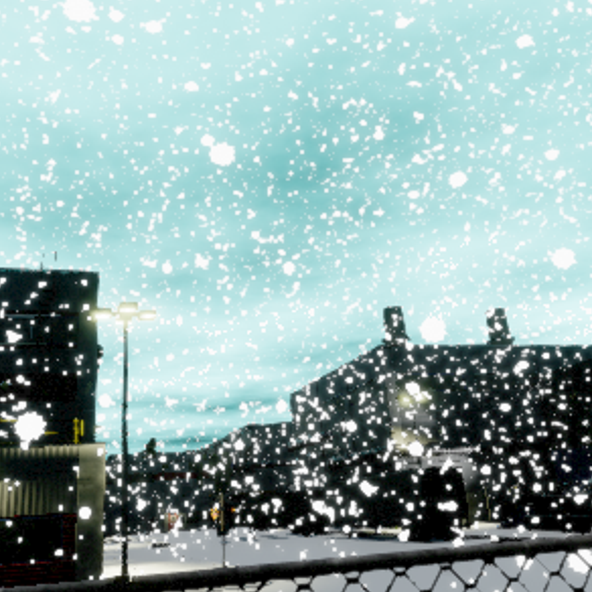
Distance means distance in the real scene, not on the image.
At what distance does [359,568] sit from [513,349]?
64.2m

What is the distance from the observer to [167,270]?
9.53 metres

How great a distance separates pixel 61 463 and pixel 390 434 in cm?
3606

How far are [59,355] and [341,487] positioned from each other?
24570mm

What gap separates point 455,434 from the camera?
57767 mm

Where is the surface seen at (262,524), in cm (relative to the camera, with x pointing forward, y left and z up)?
(5579, 307, -1920)

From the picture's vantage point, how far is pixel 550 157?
8.90 m

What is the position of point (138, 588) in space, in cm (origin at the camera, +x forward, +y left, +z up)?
(164, 40, -73)

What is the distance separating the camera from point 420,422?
57.0 metres

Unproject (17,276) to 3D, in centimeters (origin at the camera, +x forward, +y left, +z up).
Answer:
(3365, 1498, 107)

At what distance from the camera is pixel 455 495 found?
131 feet

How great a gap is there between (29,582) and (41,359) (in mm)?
12663

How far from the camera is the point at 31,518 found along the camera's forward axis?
924 inches

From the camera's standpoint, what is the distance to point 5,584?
73.9ft

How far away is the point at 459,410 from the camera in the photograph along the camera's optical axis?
58.7 metres

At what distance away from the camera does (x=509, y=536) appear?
3470 centimetres
